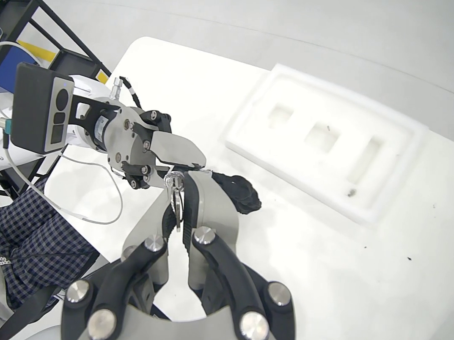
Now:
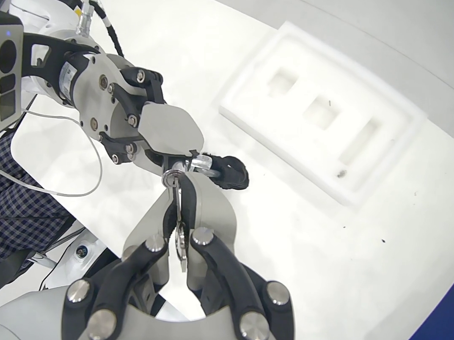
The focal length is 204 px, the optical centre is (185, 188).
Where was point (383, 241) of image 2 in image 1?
[409, 259]
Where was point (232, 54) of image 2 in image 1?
[234, 96]
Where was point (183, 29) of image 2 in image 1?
[190, 80]
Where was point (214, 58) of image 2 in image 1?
[218, 101]
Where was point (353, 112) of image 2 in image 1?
[353, 133]
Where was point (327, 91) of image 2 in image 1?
[324, 117]
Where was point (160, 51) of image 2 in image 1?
[171, 100]
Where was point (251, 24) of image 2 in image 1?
[248, 69]
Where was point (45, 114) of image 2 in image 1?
[77, 160]
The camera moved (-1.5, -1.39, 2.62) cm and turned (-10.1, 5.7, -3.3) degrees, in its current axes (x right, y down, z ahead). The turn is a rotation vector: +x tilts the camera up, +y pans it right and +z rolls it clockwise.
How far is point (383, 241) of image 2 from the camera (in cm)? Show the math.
Same point in image 1: (409, 259)
Lens distortion: too large to triangulate
Depth by eye ≈ 35.3 cm
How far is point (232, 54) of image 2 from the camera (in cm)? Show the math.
Same point in image 1: (234, 96)
Lens distortion: too large to triangulate
Depth by eye ≈ 42.2 cm
